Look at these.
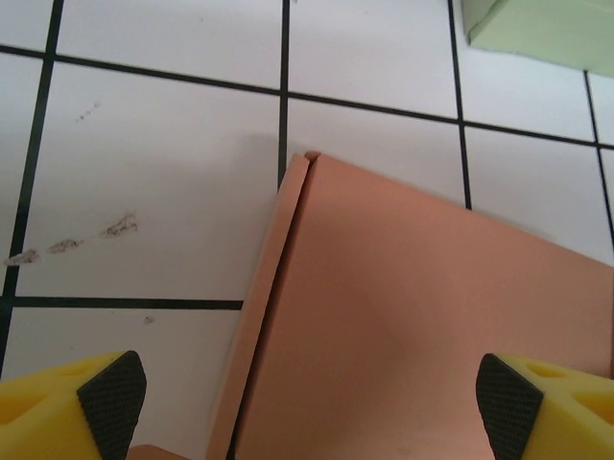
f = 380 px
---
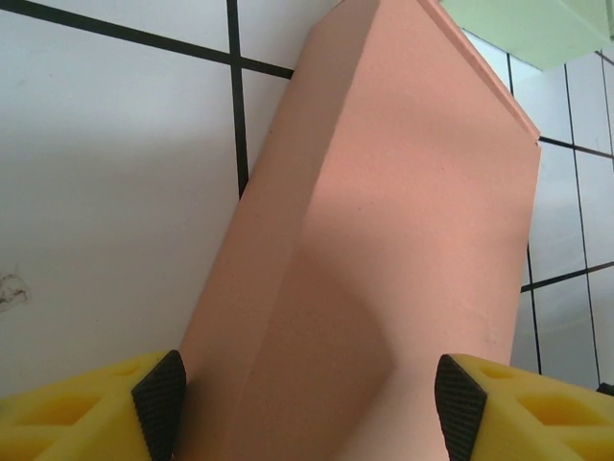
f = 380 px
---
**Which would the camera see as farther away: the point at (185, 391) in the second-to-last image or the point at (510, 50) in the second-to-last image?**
point at (510, 50) in the second-to-last image

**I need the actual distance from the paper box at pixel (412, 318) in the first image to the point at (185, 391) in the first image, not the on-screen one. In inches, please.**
3.5

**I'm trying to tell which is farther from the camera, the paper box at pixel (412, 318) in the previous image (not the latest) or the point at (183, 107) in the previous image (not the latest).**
point at (183, 107) in the previous image (not the latest)

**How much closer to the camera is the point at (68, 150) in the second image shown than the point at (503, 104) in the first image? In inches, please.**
4.9

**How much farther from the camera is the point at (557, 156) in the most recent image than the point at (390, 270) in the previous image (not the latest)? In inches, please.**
5.8

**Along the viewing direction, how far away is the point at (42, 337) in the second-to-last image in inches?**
5.3

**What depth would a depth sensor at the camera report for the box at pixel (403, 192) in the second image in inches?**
4.3

